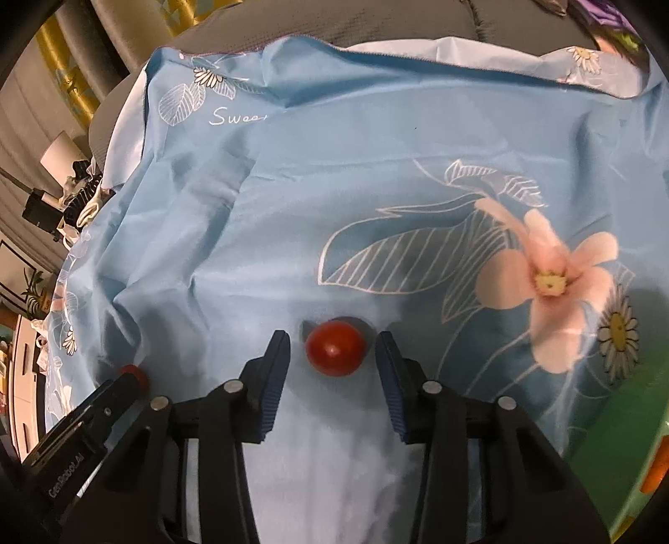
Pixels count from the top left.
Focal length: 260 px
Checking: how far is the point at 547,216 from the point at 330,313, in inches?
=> 6.1
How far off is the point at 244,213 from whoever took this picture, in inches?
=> 7.3
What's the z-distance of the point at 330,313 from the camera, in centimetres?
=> 13.1
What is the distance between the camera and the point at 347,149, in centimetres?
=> 20.6
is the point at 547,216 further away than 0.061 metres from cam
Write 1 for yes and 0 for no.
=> 1
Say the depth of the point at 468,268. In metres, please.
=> 0.110
